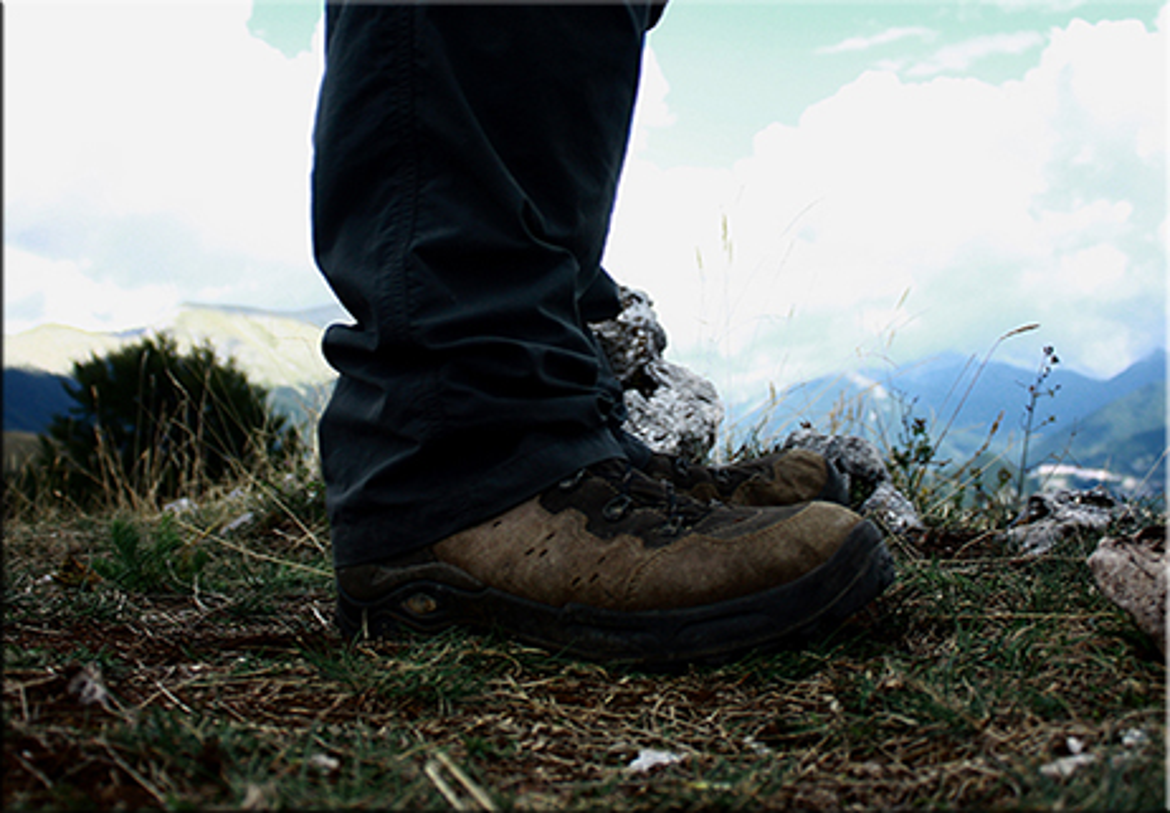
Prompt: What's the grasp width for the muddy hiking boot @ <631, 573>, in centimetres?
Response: 11.4 centimetres

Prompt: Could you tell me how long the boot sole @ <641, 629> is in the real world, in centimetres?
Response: 30.3 centimetres

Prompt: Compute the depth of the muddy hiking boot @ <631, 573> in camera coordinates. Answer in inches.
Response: 23.5 inches

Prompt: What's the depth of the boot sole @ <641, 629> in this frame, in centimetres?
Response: 59.3 centimetres

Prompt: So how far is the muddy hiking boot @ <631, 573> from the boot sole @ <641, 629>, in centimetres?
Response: 3.1 centimetres

